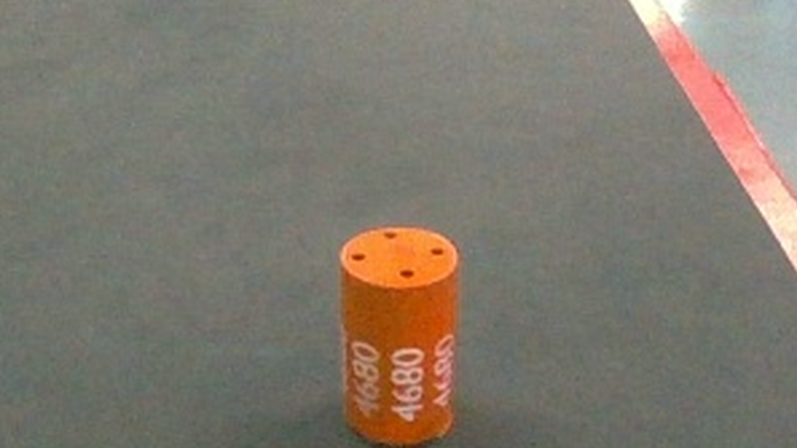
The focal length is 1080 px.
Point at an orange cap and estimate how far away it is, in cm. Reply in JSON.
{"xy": [401, 272], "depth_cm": 40.3}
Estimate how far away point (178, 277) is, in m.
0.554
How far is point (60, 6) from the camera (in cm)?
95.8
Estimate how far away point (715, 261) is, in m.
0.579
